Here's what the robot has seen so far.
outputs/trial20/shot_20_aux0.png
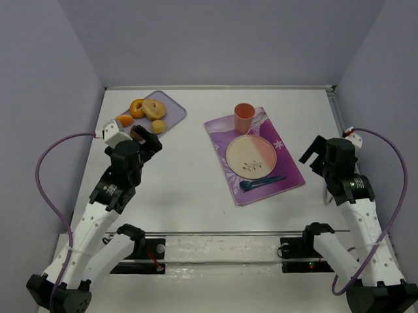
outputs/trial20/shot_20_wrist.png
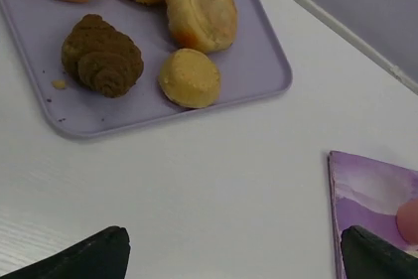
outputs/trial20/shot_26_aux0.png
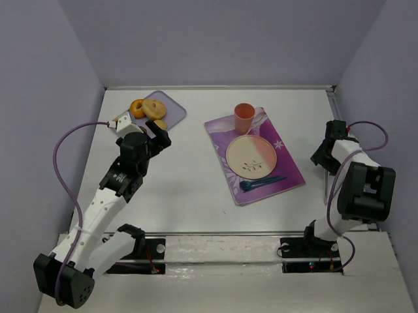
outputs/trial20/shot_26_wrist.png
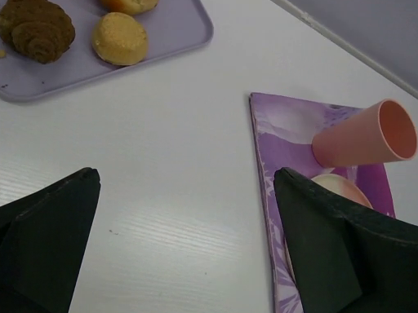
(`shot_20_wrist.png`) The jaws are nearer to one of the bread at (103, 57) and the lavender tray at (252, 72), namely the bread.
